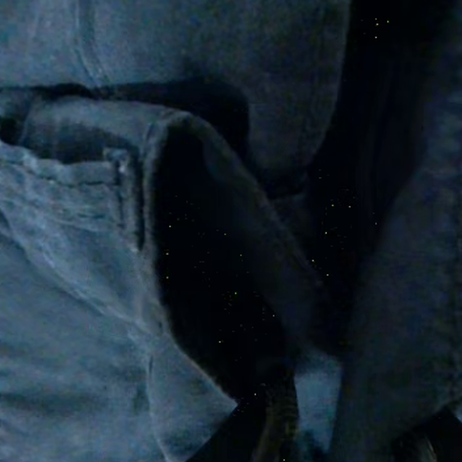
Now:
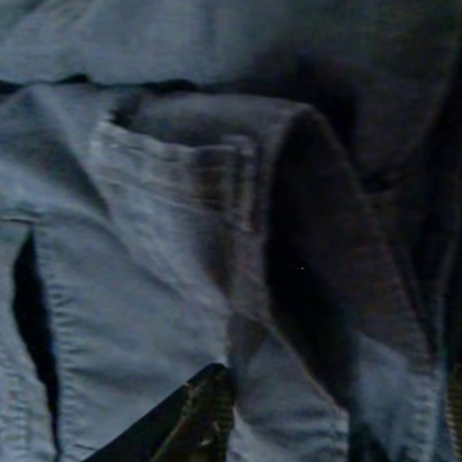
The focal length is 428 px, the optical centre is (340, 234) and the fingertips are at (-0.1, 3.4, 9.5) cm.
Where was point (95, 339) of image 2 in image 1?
[12, 361]
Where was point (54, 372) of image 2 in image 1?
out of view
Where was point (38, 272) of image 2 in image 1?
out of view
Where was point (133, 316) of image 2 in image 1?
[51, 335]
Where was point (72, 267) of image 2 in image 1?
out of view
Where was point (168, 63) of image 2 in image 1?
[52, 65]
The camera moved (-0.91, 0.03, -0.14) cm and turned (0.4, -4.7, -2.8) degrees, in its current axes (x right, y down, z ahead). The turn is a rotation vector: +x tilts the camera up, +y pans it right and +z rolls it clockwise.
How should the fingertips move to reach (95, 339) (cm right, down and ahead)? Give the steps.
Match in image 1: (12, 361)
Lens distortion: small
Without the rotation = (12, 361) rotated by (-0.4, 4.7, 2.8) degrees = (59, 342)
Shift in x = 59 - 95 = -36 px
Pixels from centre = 59 - 340 = -281 px
Depth = (focal length * move right - pixels from centre * move ahead) / shift = (428 * (-0.91) - (-281) * (-0.14)) / (-36) = (-389.48 - 39.34) / (-36) = -428.82 / (-36) = 11.9 cm
Right of the camera = (x - centre x) * depth / focal length = (95 - 340) * 11.9 / 428 = -6.8 cm
Down from the camera = (y - centre y) * depth / focal length = (339 - 234) * 11.9 / 428 = 2.9 cm
From the fingertips = (right, down, depth) - fingertips = (-6.8, 2.9, 11.9) - (-0.1, 3.4, 9.5) = (-6.7, -0.5, 2.4) cm
Would the fingertips close on that exact spot? no
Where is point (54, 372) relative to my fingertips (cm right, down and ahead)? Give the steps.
Match in image 1: out of view, so can't triangulate
Estimated depth: about 12.5 cm
Right of the camera: about -8.5 cm
Down from the camera: about 4.1 cm
From the fingertips = (right, down, depth) - fingertips = (-8.5, 4.1, 12.5) - (-0.1, 3.4, 9.5) = (-8.4, 0.7, 3.0) cm
Would the fingertips close on that exact spot? no
